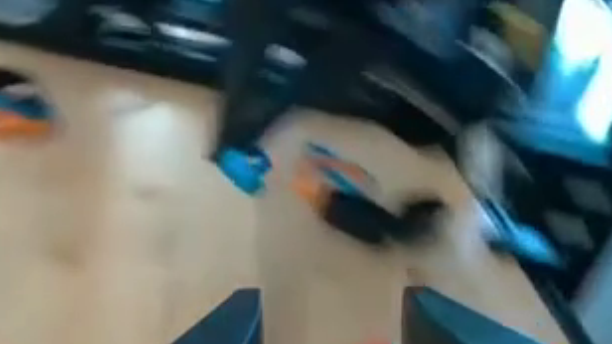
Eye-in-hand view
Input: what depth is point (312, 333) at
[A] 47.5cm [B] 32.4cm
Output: B
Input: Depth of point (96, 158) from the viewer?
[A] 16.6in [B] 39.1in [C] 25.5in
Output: A
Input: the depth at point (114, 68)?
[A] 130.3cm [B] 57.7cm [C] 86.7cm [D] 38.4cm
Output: B
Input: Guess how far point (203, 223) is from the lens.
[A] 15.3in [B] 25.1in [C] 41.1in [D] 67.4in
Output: A
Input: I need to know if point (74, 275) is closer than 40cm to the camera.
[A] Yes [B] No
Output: A
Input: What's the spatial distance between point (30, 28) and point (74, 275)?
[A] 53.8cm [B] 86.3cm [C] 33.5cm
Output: C
